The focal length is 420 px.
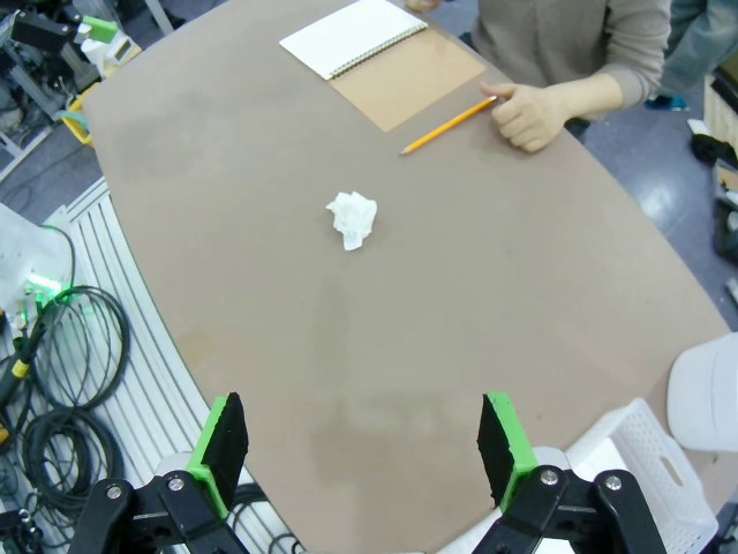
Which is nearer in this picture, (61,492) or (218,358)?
(218,358)

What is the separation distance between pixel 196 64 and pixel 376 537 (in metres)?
0.759

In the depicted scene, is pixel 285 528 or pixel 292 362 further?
pixel 285 528

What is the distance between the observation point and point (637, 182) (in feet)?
4.815

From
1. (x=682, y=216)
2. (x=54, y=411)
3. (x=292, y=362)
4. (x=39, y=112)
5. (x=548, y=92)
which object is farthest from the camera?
(x=39, y=112)

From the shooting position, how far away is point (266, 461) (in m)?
0.426

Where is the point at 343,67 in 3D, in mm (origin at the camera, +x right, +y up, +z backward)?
(-39, 331, -575)

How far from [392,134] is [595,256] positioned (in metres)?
0.309

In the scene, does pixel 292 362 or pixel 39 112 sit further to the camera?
pixel 39 112

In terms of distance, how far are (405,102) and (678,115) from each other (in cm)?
191.5

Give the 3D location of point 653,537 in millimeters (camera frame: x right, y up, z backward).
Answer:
(61, -53, -63)

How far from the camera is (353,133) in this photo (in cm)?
54.3

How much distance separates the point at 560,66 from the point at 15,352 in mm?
1118

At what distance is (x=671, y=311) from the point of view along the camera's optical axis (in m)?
0.441

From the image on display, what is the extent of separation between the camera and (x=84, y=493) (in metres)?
0.527

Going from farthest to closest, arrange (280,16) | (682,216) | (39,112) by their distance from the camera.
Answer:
(39,112)
(682,216)
(280,16)

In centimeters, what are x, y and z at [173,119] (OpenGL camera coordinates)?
(-31.1, 26.5, -58.2)

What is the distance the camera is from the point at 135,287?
0.652m

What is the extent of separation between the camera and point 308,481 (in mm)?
417

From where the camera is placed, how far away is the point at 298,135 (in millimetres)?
549

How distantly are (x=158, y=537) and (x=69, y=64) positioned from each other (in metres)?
2.490

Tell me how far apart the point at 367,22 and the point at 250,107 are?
0.252m

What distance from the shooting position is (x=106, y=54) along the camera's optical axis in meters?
1.366
